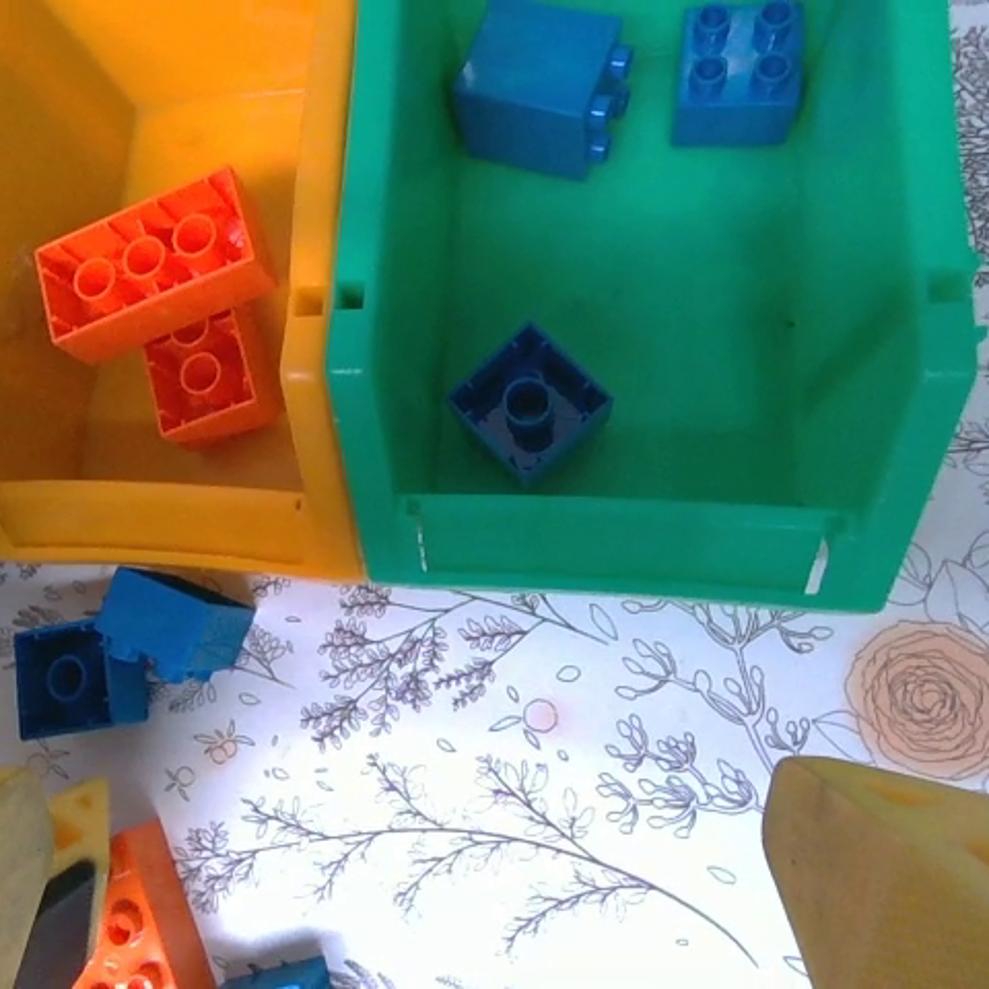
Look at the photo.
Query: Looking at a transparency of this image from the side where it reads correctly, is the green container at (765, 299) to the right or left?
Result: right
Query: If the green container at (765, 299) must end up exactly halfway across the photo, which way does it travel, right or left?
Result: left
